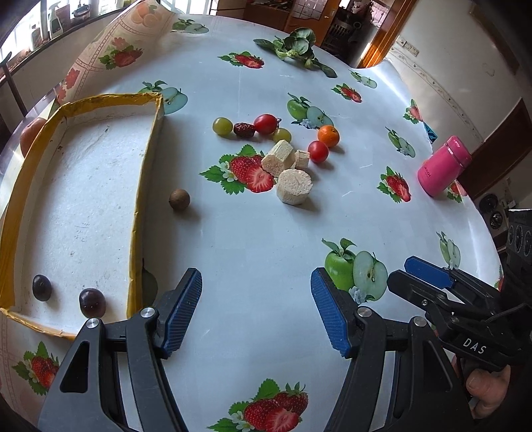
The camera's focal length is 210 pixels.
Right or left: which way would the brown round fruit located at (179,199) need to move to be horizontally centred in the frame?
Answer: right
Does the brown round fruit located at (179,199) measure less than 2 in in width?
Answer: yes
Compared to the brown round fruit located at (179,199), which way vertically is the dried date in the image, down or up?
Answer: up
